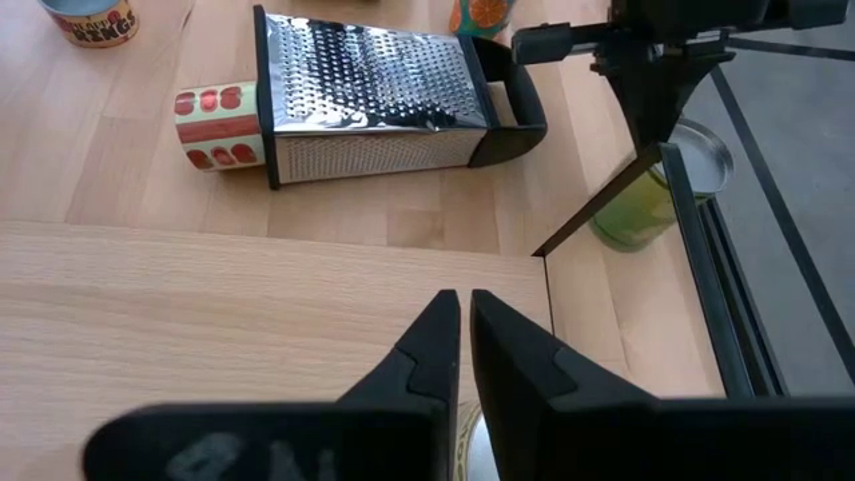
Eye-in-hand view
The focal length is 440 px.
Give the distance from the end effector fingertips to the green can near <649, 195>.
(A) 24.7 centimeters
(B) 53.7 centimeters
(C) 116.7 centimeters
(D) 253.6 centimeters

A

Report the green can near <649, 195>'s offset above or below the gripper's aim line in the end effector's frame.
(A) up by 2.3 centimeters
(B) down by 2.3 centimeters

B

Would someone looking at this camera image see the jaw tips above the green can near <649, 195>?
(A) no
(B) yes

A

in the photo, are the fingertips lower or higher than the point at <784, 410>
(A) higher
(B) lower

A

